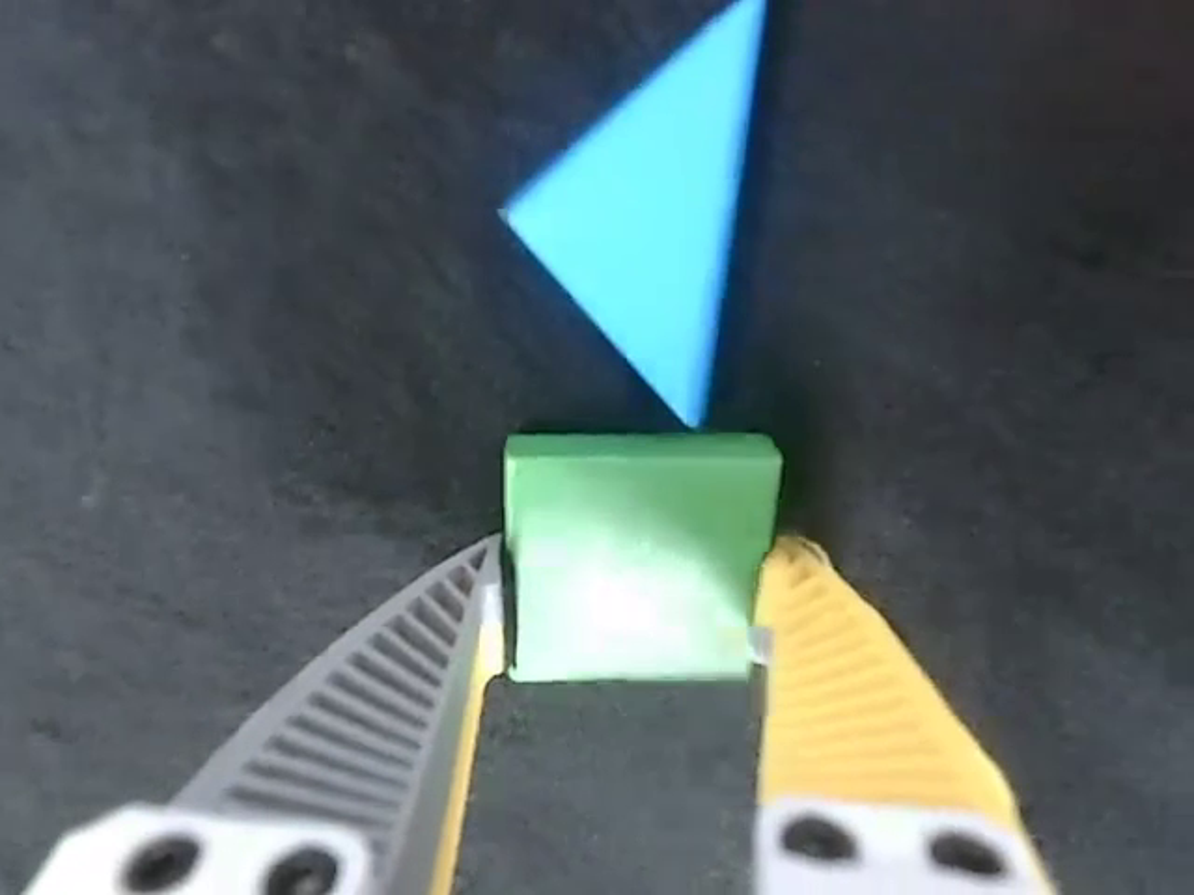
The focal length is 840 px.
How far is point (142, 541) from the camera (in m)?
0.140
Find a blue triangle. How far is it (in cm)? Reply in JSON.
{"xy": [627, 219], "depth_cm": 11.1}
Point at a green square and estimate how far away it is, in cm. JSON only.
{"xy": [637, 532], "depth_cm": 11.8}
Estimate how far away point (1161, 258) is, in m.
0.107
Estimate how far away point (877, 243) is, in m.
0.109
